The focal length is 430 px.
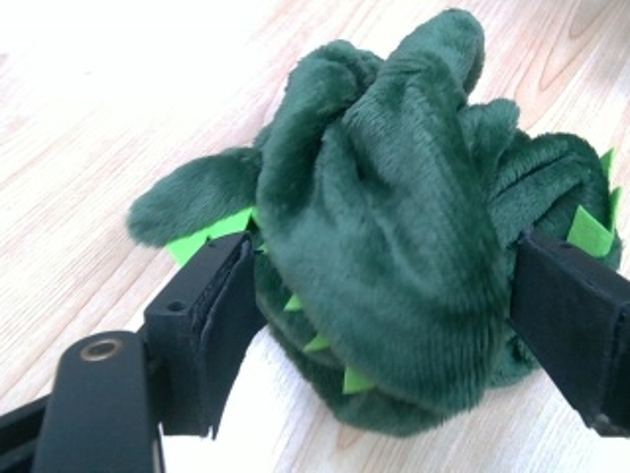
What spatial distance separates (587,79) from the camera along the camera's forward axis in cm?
24.2

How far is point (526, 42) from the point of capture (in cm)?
25.4

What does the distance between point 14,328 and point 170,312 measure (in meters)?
0.17

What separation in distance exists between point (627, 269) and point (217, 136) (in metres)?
0.22

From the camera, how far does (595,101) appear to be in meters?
0.24

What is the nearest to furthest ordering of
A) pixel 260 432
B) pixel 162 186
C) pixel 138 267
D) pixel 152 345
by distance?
pixel 152 345 < pixel 162 186 < pixel 260 432 < pixel 138 267

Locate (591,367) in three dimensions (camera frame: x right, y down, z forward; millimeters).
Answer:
(49, 23, 72)

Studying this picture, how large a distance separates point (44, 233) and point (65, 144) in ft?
0.17

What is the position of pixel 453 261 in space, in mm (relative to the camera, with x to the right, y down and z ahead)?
(33, 6, 101)

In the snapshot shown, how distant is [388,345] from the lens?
0.354ft

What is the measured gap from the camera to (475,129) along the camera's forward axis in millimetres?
115

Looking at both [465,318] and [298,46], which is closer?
[465,318]

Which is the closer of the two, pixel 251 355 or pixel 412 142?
pixel 412 142

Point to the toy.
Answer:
[384,198]

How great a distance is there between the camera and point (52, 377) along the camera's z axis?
18.9 centimetres

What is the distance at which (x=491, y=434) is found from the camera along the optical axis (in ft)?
0.57

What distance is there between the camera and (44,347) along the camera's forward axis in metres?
0.19

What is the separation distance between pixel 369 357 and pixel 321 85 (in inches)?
2.93
